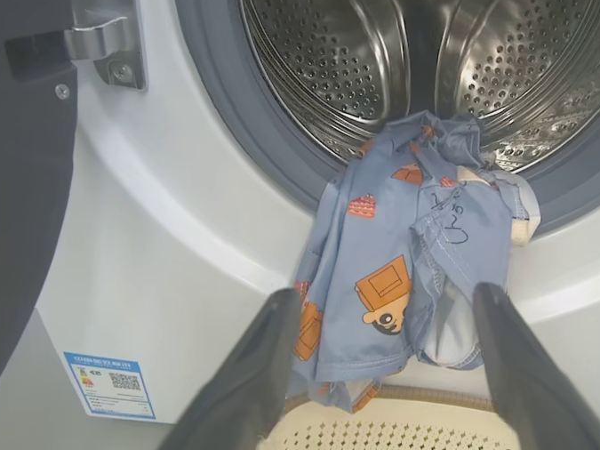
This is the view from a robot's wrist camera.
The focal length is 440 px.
(1) Is the spot at (172, 373) less than 70 cm out from the lens? (Y/N)
Solution: Y
(2) Do you think the spot at (428, 236) or the spot at (90, 224) is closer to the camera?
Solution: the spot at (428, 236)
(3) In this image, which is closer: the spot at (572, 5) or the spot at (480, 197)?
Solution: the spot at (480, 197)
(4) How far does the camera sit from the spot at (194, 112)?
Solution: 30.1 cm
(5) How much distance lies between the spot at (90, 224) and the spot at (194, 112), point to point?
Solution: 11.2 cm
(6) Quick one: depth of the spot at (456, 332)?
Solution: 29.3 cm
